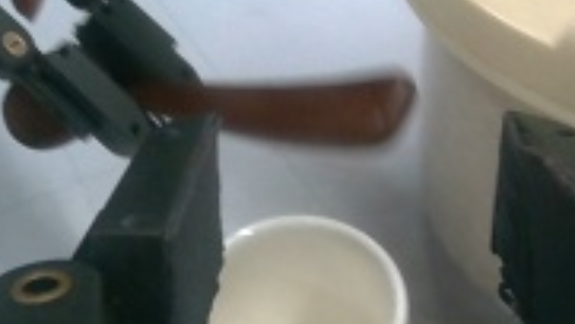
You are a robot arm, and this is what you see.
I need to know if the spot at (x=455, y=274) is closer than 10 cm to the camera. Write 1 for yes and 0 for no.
0

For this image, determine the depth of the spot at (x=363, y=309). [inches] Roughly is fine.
9 in.

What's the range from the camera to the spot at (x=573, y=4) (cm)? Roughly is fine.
16 cm.

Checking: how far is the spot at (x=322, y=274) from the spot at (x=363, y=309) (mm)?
18 mm.

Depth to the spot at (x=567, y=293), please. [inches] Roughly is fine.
3 in.

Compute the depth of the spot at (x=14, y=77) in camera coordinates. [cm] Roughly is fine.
18 cm.

